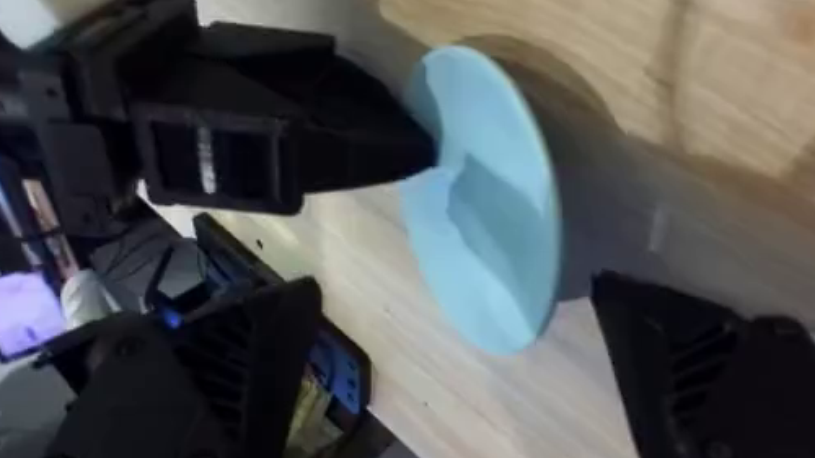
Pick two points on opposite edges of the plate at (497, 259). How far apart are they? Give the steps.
True size ≈ 11.1 cm
Edge pixels: (443, 45), (514, 350)
Size in pixels = √((514 - 443)² + (350 - 45)²) = 313 px
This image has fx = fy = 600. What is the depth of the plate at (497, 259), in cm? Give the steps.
Distance from the camera = focal length · true size / size in pixels = 600 · 11.1 / 313 = 21.3 cm
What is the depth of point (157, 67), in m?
0.201
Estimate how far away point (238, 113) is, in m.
0.190
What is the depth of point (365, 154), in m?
0.218
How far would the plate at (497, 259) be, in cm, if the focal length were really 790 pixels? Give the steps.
Distance from the camera = focal length · true size / size in pixels = 790 · 11.1 / 313 = 28.0 cm
